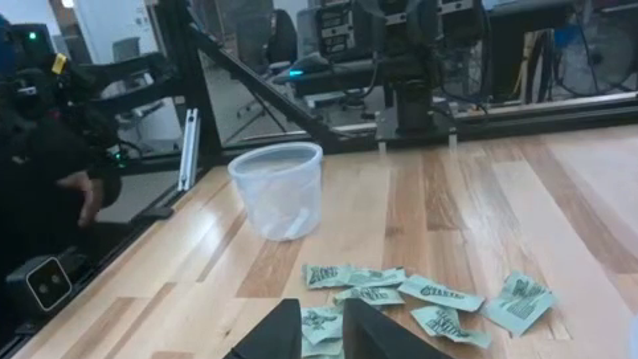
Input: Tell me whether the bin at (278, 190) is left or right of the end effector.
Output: Left.
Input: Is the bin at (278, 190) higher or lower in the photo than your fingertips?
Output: Higher.
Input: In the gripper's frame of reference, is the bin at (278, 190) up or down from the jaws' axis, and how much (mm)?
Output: 52 mm down.
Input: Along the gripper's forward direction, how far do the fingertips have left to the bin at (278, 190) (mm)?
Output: About 343 mm.
